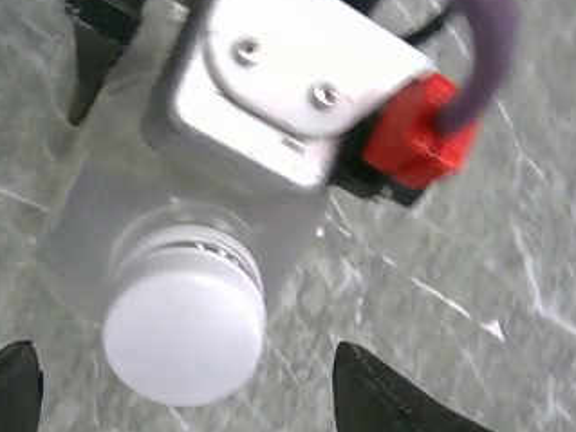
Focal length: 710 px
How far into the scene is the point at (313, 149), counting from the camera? 162 mm.
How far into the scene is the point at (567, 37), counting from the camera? 503 mm.
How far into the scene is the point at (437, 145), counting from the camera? 151 mm.
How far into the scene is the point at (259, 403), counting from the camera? 447 mm.
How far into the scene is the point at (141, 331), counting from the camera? 165 mm.
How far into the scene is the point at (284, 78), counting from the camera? 156 mm.
